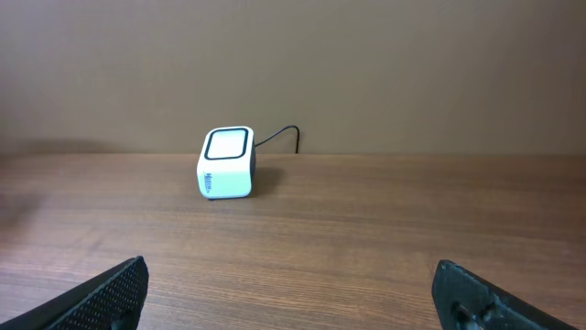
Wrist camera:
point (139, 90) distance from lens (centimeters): 66
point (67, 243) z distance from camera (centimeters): 43
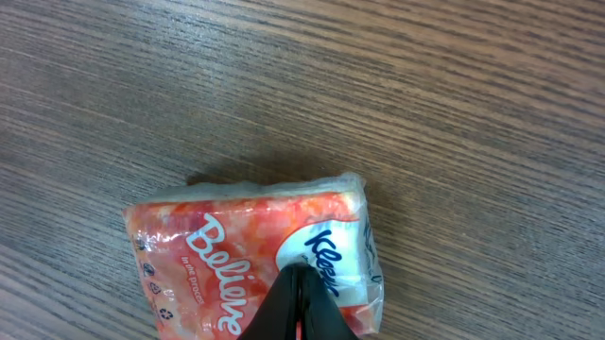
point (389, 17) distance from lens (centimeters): 10
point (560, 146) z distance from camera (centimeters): 10
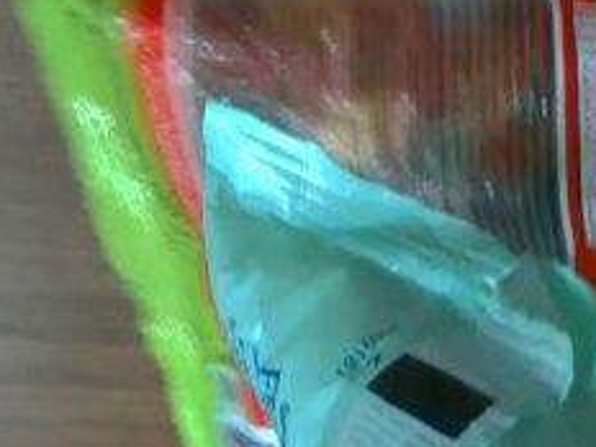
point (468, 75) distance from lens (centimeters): 16
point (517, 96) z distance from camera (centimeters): 16
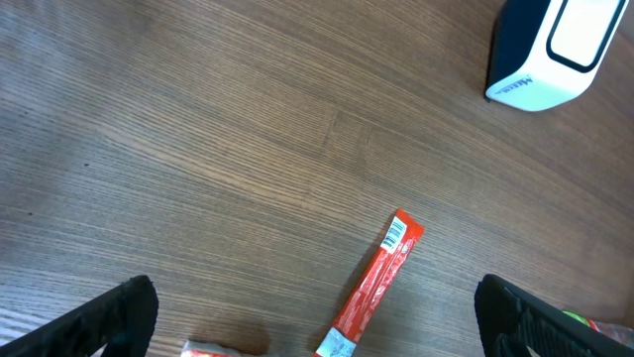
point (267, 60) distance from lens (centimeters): 27
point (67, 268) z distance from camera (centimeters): 22
